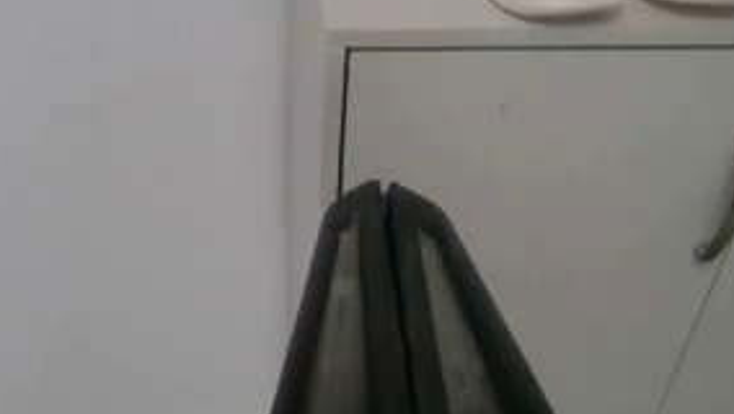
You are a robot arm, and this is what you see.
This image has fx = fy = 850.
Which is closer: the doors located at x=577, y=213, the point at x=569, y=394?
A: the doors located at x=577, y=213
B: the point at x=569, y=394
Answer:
A: the doors located at x=577, y=213
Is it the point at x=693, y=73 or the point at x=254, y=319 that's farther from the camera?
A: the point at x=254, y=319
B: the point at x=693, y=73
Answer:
A: the point at x=254, y=319
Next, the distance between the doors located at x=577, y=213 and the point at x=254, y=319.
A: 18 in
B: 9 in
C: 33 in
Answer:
A: 18 in
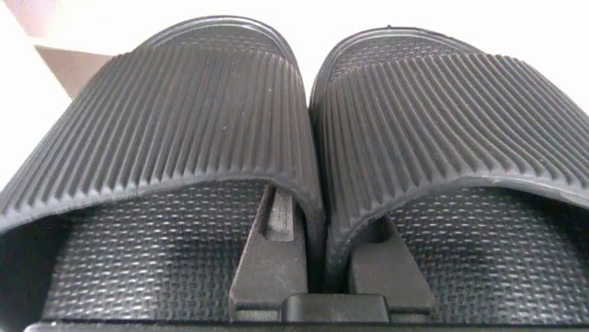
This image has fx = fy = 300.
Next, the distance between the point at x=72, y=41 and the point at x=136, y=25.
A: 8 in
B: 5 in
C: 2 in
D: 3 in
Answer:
D: 3 in
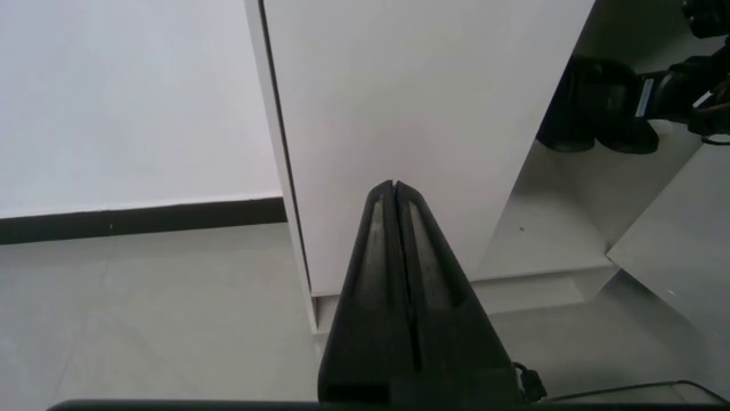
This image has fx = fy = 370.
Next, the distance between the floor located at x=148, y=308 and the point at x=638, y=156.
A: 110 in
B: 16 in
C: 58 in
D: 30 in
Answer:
D: 30 in
